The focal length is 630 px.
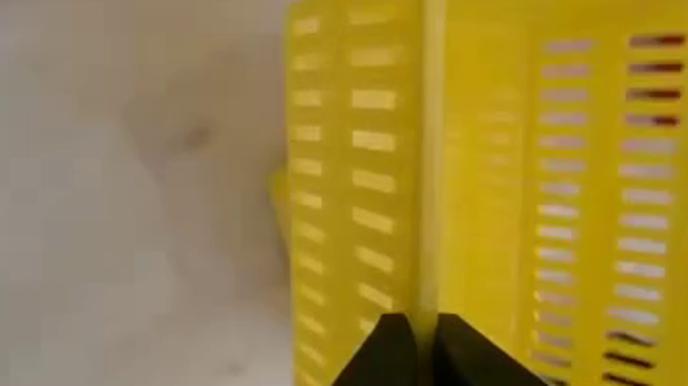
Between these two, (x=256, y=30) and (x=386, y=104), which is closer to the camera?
(x=386, y=104)

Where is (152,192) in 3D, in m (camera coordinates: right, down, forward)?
(-0.074, 0.000, 0.248)

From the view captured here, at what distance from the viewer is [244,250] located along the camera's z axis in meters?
0.286

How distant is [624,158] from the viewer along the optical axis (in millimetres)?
174

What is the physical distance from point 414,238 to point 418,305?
11mm

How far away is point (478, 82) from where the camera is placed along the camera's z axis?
190mm

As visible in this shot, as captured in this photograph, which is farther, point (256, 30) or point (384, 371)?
point (256, 30)

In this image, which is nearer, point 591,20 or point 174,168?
point 591,20

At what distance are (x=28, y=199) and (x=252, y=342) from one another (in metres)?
0.133

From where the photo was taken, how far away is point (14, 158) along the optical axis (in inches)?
8.44

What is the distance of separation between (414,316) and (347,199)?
0.135ft

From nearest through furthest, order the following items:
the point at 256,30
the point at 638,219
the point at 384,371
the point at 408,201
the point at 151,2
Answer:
1. the point at 384,371
2. the point at 408,201
3. the point at 638,219
4. the point at 151,2
5. the point at 256,30

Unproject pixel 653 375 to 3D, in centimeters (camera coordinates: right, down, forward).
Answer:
(8.5, 5.0, 16.9)

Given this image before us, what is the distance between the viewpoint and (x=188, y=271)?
0.274 metres

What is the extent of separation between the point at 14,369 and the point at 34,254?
53mm

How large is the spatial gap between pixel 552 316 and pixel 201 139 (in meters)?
0.145

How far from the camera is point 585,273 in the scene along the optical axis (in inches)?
7.17

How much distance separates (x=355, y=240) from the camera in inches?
5.30

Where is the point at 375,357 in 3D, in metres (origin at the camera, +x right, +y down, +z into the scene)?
(0.004, 0.022, 0.084)

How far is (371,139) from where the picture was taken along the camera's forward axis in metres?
0.125

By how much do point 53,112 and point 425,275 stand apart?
0.540ft

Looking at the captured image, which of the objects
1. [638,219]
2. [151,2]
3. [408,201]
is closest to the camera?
[408,201]

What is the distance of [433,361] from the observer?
0.092 metres
